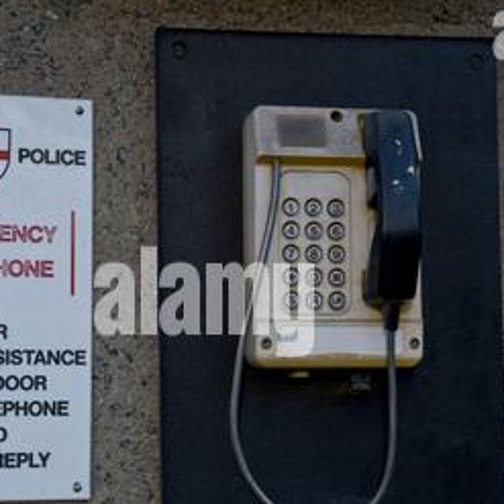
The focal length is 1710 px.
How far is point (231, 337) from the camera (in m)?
1.814
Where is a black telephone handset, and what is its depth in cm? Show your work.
Pixel: (392, 211)
Edges: (392, 111), (392, 329)
Apparent size = 329 - 111 = 218 px
Real size ≈ 22.0 cm
Distance = focal length × real size / apparent size = 1710 × 22.0 / 218 = 172.6 cm
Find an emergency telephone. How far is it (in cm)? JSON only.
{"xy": [329, 258], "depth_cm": 174.9}
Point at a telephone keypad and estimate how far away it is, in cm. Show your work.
Pixel: (317, 252)
Edges: (311, 196), (321, 313)
Apparent size = √((321 - 311)² + (313 - 196)²) = 117 px
Real size ≈ 12.0 cm
Distance = focal length × real size / apparent size = 1710 × 12.0 / 117 = 175.4 cm
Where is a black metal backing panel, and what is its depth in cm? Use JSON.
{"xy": [321, 409], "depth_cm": 182.0}
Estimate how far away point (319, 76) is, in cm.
185.5
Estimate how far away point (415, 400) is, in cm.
183.7
